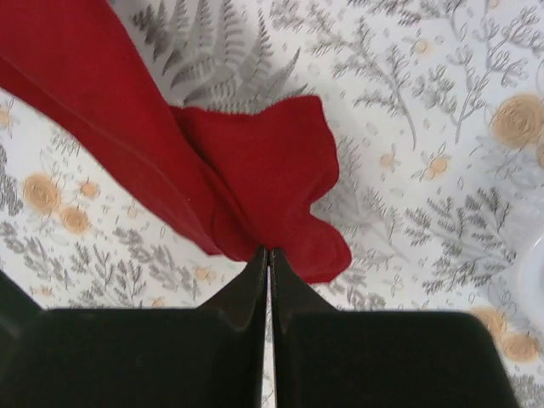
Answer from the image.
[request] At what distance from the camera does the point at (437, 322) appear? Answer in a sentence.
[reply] The range from the camera to the point at (437, 322) is 0.033 m.
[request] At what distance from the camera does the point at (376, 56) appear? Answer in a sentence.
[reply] The range from the camera to the point at (376, 56) is 0.259 m.
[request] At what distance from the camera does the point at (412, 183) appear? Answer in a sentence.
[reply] The range from the camera to the point at (412, 183) is 0.279 m.
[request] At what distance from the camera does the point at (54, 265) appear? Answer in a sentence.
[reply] The range from the camera to the point at (54, 265) is 0.352 m.
